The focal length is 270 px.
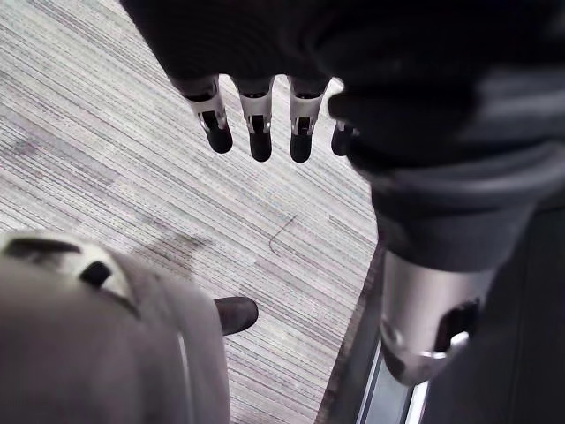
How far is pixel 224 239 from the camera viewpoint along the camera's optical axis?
0.56 m

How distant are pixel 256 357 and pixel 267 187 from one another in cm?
35.5

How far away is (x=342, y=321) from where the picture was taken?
0.60 m

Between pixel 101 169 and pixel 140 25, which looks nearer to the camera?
pixel 140 25

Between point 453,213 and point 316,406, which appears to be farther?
point 316,406

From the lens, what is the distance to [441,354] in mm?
92

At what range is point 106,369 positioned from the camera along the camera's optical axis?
0.13 meters

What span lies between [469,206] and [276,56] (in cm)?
6.4

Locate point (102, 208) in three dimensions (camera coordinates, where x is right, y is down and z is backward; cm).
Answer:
(-34.3, -2.2, -49.1)

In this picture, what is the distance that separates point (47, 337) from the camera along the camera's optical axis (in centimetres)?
12.2

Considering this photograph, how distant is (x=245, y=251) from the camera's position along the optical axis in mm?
565

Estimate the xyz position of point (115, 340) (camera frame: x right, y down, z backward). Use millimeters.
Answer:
(-95, 65, -145)

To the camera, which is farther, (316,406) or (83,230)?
(316,406)

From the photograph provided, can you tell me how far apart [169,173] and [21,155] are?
0.784 ft

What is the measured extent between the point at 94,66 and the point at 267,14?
66.7cm

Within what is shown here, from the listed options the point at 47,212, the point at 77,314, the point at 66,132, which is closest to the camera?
the point at 77,314

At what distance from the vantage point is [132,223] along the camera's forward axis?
502mm

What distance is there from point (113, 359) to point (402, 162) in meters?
0.16

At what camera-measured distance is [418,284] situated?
0.08m

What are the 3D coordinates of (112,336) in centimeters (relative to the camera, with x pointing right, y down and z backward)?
(-9.6, 6.3, -14.5)

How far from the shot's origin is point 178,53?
8.0cm

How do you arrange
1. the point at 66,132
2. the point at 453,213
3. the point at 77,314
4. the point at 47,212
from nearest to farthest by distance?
the point at 453,213 → the point at 77,314 → the point at 47,212 → the point at 66,132

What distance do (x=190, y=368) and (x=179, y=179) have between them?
44.3cm
